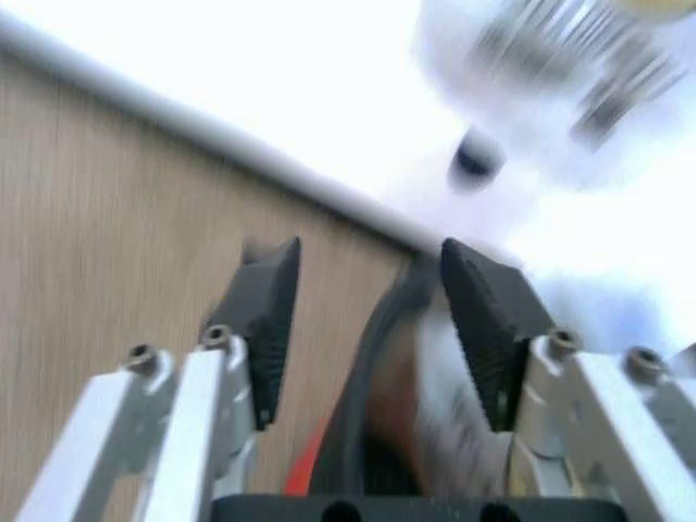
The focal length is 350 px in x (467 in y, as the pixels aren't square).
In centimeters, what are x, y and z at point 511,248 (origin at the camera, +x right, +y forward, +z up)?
(26.7, 56.7, 1.8)

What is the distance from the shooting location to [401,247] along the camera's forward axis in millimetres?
589

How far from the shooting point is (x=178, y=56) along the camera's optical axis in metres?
0.445

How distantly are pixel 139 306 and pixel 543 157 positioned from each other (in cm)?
51.2

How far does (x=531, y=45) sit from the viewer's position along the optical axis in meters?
0.367

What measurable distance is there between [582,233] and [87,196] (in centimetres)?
67.6

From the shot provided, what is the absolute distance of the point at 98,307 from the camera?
38.5 cm

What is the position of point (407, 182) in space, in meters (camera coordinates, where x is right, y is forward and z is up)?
(0.090, 0.515, 0.089)

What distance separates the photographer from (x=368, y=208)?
55.5cm

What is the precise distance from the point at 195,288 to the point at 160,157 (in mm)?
162

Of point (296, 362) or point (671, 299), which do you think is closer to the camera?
point (296, 362)

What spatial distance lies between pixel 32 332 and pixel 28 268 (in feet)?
0.188

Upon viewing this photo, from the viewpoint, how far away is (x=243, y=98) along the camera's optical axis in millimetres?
469

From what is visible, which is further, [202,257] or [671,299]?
[671,299]

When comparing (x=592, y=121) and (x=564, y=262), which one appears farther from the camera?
(x=564, y=262)

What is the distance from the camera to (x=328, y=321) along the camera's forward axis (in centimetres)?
48.9

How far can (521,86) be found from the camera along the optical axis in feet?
1.311
